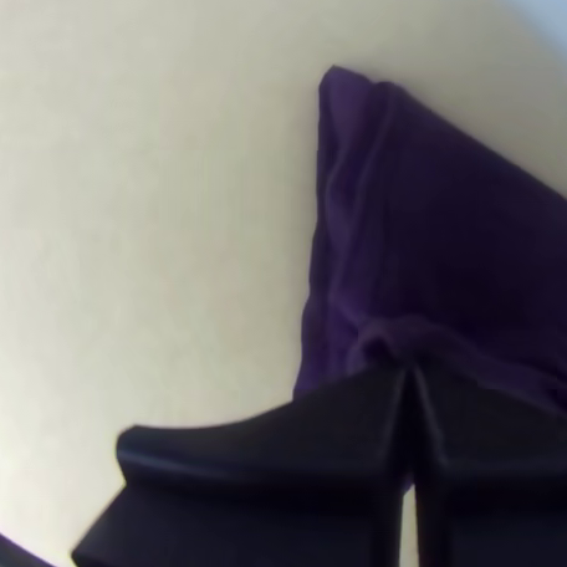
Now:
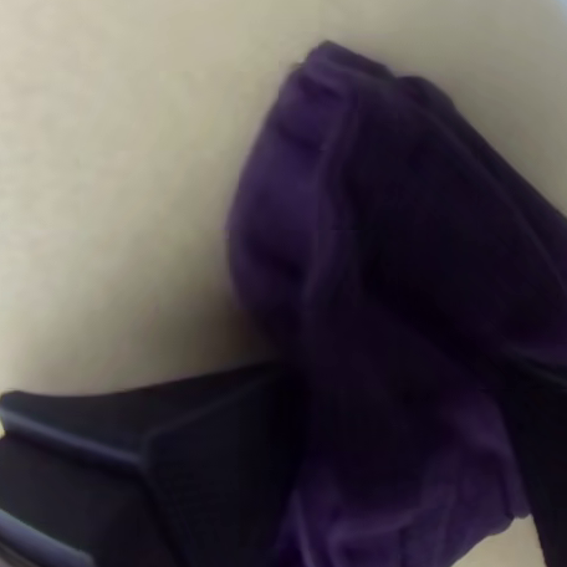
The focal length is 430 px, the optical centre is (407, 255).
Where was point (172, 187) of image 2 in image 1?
[259, 150]
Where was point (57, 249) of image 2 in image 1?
[204, 177]
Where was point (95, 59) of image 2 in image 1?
[215, 91]
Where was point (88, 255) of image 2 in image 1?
[220, 180]
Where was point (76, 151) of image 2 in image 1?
[211, 133]
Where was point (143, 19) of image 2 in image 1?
[235, 72]
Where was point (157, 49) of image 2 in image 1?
[244, 86]
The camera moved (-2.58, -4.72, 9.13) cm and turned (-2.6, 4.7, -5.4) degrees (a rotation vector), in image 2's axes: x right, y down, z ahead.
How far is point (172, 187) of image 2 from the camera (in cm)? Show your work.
Same point in image 1: (259, 150)
Lens distortion: too large to triangulate
Depth by eye: about 8.1 cm
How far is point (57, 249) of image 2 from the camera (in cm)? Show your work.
Same point in image 1: (204, 177)
Lens distortion: too large to triangulate
Depth by eye: about 6.4 cm
